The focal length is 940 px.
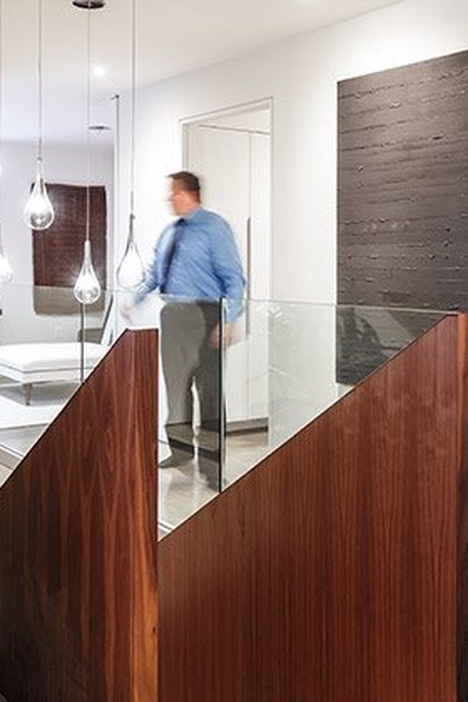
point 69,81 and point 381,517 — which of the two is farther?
point 69,81

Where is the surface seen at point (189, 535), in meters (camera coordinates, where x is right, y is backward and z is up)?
(-0.13, -2.82, -0.56)

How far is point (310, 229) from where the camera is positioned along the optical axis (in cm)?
520

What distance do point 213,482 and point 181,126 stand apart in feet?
13.2

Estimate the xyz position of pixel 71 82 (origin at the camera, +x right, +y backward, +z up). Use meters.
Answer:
(-1.13, -6.64, 1.84)

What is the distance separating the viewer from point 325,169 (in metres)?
5.07

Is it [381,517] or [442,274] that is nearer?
[381,517]

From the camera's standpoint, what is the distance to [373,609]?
8.63ft

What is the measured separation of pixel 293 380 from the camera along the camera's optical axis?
2.77 meters

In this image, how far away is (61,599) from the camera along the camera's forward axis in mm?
2014

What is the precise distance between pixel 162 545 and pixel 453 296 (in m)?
2.04

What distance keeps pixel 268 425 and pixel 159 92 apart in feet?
14.1

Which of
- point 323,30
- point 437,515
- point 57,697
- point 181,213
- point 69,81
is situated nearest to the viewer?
point 57,697

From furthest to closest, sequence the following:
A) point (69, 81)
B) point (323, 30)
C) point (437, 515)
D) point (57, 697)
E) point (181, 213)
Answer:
point (69, 81) → point (323, 30) → point (181, 213) → point (437, 515) → point (57, 697)

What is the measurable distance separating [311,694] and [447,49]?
2875 mm

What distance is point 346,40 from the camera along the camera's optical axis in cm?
487

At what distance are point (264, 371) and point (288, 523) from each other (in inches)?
18.1

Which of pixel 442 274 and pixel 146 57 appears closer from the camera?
pixel 442 274

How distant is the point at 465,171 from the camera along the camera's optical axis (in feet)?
13.6

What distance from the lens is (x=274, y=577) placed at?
281 centimetres

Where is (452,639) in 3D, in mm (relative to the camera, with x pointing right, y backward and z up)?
(576, -2456, -762)

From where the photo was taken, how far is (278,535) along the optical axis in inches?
110

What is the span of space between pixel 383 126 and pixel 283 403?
223cm
